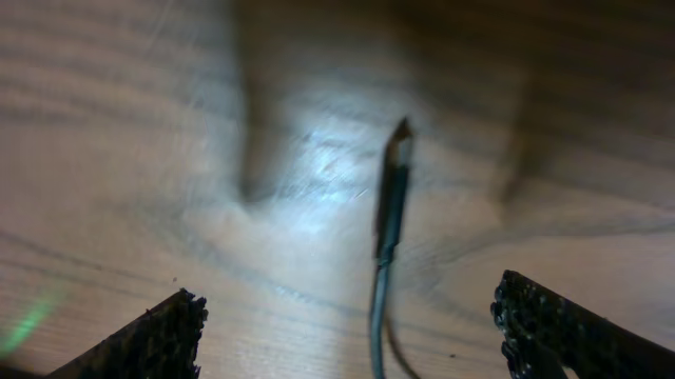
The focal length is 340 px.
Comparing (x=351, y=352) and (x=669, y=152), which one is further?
(x=351, y=352)

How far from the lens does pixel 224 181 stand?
4.34 inches

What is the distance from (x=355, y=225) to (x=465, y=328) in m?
0.069

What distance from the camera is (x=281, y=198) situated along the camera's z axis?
112 millimetres

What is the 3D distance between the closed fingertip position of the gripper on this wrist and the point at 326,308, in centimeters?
4.9

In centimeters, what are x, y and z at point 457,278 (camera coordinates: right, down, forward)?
(4.4, 3.3, 12.3)

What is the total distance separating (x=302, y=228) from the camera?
11.8 cm

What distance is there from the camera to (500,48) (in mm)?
81

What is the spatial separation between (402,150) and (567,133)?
1.71 inches

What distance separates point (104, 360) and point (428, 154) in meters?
0.087

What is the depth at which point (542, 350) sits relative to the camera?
6.9 centimetres

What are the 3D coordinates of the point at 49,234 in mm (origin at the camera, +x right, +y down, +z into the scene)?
(-112, 18, 133)

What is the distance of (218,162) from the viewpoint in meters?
0.107

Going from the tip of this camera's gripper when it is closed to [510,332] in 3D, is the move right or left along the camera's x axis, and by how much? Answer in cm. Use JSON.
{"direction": "right", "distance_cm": 4.2}

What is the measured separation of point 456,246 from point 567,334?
52mm

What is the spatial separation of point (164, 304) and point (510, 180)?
3.88 inches

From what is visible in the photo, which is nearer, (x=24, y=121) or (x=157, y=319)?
(x=157, y=319)

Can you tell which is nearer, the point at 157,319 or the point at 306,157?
the point at 157,319

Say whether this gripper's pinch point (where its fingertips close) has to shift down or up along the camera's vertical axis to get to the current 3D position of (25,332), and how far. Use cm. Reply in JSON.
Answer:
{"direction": "down", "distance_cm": 4.0}

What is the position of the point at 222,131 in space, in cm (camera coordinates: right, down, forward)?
(-3.3, -1.7, 10.0)

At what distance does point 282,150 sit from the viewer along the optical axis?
102 millimetres

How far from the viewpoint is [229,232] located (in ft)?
0.402

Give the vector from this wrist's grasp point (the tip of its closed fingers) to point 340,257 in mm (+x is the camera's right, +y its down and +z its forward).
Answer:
(2, -10, 29)

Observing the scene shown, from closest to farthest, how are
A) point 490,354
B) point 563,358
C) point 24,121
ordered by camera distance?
point 563,358 → point 24,121 → point 490,354

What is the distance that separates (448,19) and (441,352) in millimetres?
133

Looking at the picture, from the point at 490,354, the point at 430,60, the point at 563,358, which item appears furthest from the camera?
the point at 490,354

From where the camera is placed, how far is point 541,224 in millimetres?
107
